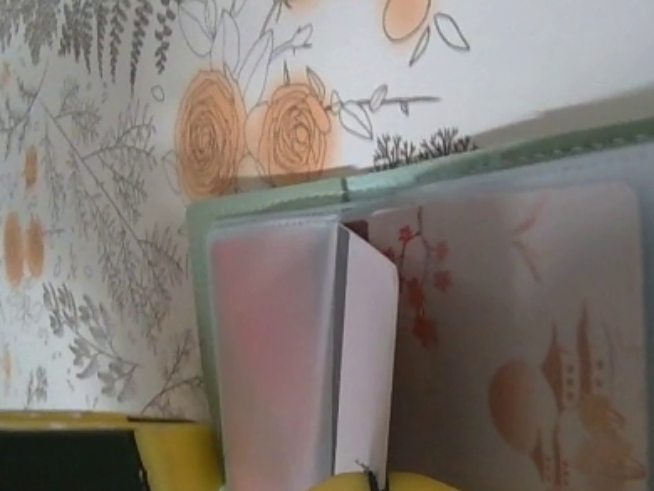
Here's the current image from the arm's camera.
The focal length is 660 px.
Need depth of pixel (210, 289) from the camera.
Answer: Somewhere near 17.2 centimetres.
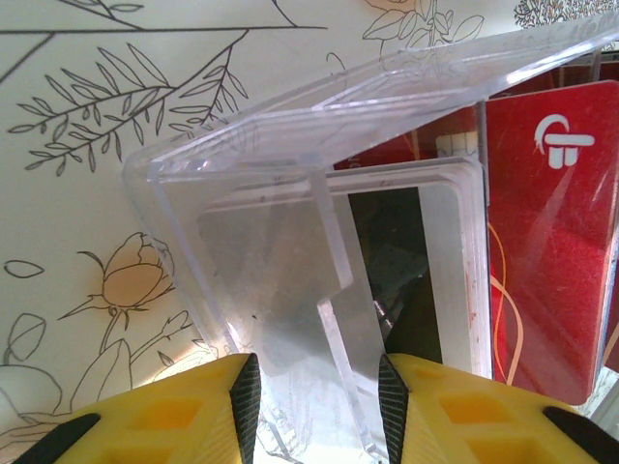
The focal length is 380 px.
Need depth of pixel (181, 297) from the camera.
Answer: Somewhere near 9.5 centimetres.
